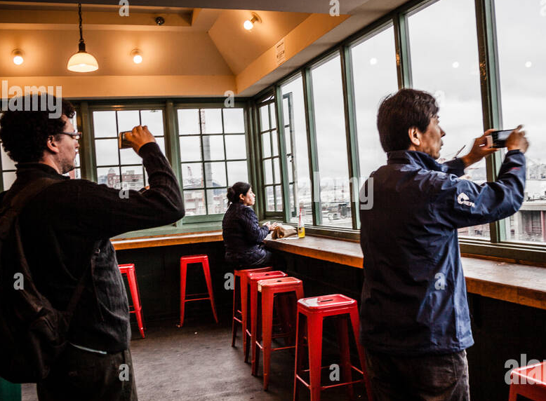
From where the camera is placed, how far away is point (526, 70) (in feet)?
9.09

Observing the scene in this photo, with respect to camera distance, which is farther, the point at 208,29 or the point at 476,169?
the point at 208,29

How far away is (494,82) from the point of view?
3.00m

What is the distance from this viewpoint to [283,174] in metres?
6.54

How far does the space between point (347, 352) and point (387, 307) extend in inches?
71.1

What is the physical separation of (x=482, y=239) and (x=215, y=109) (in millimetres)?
4888

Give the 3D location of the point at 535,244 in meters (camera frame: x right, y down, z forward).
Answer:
(1.41, 0.23, 2.75)

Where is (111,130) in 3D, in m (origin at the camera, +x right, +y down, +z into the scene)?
(-2.01, -0.87, 7.14)

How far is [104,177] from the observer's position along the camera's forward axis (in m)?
7.09

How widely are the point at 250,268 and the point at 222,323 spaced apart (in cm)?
140

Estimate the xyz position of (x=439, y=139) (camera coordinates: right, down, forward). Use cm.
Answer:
(59, -22, 185)

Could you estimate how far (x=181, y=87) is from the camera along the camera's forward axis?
699 centimetres

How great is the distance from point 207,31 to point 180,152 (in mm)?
1547

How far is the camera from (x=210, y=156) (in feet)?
24.0

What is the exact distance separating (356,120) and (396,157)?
2.95 metres

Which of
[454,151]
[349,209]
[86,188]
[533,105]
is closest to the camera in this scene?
[86,188]

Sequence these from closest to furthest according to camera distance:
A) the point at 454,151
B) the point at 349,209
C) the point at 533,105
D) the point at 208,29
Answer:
the point at 533,105 < the point at 454,151 < the point at 349,209 < the point at 208,29

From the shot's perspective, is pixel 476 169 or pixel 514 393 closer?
pixel 514 393

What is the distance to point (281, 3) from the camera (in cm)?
395

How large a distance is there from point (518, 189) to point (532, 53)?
4.62 ft

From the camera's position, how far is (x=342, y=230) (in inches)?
194

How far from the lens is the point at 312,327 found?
3108 mm
